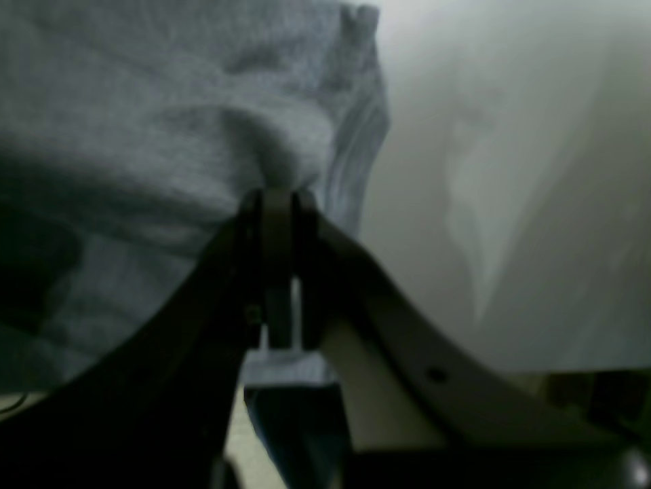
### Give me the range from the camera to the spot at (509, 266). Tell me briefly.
That's 360 mm.

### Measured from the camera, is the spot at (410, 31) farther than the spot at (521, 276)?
No

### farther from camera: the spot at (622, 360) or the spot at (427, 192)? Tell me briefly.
That would be the spot at (622, 360).

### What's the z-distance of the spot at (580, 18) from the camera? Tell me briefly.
About 355 mm.

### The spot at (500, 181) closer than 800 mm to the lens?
Yes

